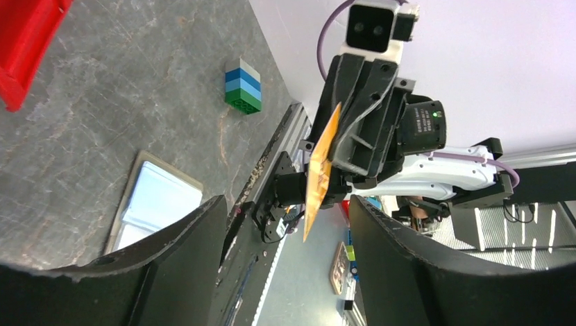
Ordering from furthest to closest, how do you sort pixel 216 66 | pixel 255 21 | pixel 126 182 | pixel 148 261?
pixel 255 21 → pixel 216 66 → pixel 126 182 → pixel 148 261

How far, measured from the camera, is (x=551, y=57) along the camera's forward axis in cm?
59.3

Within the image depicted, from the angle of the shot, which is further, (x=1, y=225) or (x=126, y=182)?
(x=126, y=182)

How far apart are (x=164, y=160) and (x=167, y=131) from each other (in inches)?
1.56

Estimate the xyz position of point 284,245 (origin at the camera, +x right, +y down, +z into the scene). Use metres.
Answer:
(-0.007, 0.167, 0.605)

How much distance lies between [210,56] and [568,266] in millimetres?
521

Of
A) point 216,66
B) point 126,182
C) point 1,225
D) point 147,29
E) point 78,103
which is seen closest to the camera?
point 1,225

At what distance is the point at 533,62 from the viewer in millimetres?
608

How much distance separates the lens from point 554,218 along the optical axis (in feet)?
12.855

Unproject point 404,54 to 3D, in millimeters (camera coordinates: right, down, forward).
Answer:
(258, -239, 657)

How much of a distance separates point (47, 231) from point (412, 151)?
1.195 feet

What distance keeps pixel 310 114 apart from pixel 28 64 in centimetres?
66.0

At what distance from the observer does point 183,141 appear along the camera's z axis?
0.410m

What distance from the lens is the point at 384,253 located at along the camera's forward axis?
0.093 meters

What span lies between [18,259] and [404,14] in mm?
374

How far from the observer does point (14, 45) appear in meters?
0.219

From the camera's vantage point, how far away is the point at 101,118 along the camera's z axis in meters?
0.312

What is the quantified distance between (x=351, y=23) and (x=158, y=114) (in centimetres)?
25.3

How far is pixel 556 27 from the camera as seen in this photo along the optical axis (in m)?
0.557

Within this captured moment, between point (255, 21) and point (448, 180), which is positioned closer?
point (448, 180)

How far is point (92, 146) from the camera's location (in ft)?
0.980

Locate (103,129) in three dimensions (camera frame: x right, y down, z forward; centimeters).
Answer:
(-19.1, -3.5, 31.1)

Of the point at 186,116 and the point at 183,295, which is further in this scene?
the point at 186,116
